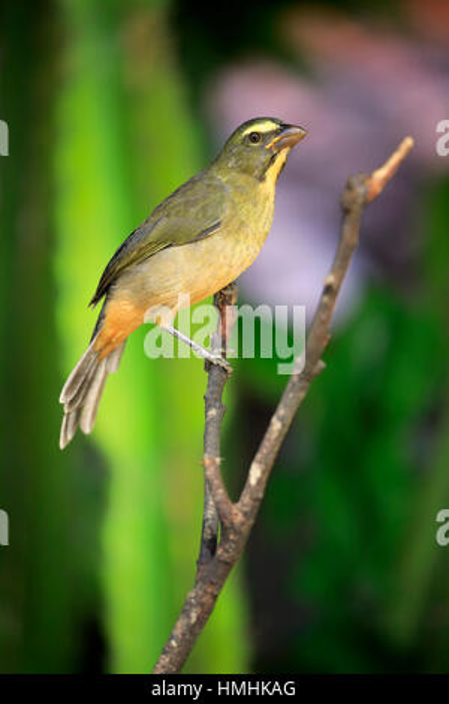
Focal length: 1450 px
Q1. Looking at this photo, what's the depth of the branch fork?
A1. 66.1 centimeters

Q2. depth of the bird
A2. 71.1 centimeters

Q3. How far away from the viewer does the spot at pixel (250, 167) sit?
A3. 72.8 centimeters

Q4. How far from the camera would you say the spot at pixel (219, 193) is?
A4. 72.6 centimeters

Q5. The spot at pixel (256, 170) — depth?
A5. 72.7 centimeters

